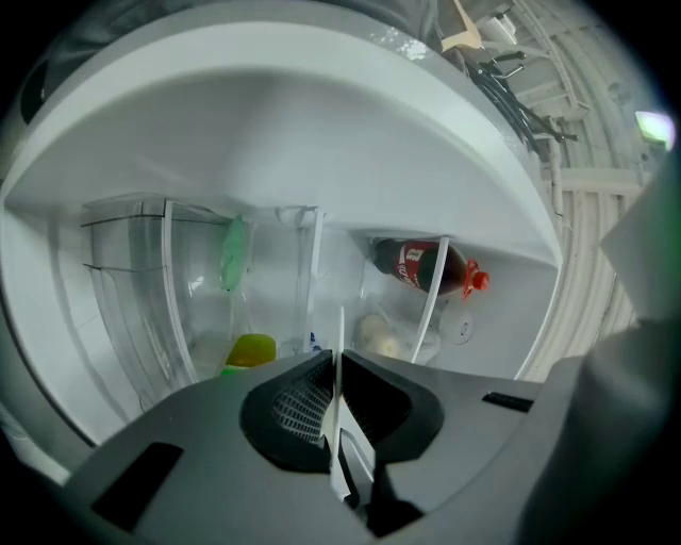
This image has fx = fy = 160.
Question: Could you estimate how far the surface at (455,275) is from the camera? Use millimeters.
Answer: about 234 millimeters

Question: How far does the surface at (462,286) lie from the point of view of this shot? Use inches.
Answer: about 9.0 inches

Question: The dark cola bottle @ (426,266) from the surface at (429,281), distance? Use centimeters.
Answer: about 2.7 centimeters

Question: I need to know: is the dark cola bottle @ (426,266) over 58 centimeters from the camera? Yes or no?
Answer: no

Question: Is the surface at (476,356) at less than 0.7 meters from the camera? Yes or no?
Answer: yes

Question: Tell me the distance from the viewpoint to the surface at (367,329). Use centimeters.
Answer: about 45.3 centimeters

